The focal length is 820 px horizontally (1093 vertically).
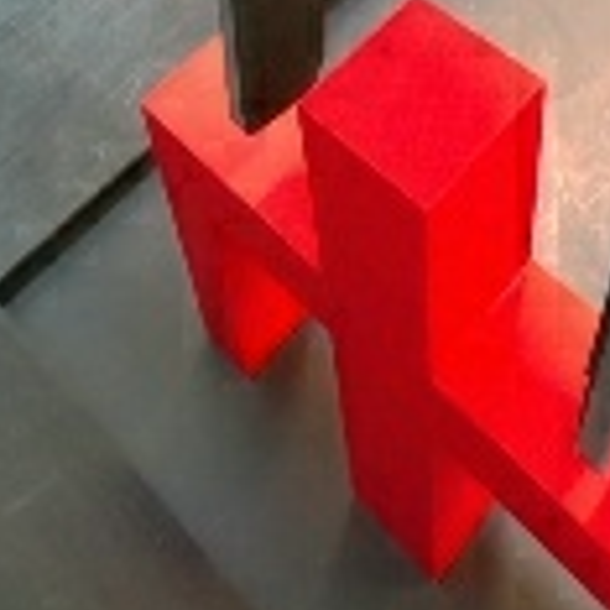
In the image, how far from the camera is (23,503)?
0.186 metres

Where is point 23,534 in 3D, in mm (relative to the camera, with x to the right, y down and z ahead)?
(-60, 37, 177)

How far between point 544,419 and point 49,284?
0.588 ft

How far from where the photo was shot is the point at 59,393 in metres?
0.236

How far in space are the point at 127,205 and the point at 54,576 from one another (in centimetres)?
13.0

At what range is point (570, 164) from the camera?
26.6 centimetres

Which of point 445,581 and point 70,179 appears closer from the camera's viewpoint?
point 445,581

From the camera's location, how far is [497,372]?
0.491ft

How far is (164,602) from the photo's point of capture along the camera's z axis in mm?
183

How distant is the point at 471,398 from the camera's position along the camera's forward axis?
0.486ft

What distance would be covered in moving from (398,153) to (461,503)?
0.080m

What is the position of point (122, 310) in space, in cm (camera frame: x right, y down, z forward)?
(-5.6, 0.2, 26.1)

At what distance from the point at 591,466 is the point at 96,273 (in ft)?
0.597

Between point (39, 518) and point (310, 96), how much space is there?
0.096m

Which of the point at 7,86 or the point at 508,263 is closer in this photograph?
the point at 508,263

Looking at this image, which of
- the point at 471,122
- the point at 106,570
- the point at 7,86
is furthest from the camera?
the point at 7,86

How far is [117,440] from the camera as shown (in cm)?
23.6

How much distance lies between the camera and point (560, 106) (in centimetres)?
27.9

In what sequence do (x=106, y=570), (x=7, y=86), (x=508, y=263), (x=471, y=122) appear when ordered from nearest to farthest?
(x=471, y=122)
(x=508, y=263)
(x=106, y=570)
(x=7, y=86)

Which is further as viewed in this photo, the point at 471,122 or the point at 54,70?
the point at 54,70

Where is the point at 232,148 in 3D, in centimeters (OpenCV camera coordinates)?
(-1.6, -2.6, 18.8)

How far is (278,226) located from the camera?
175 mm
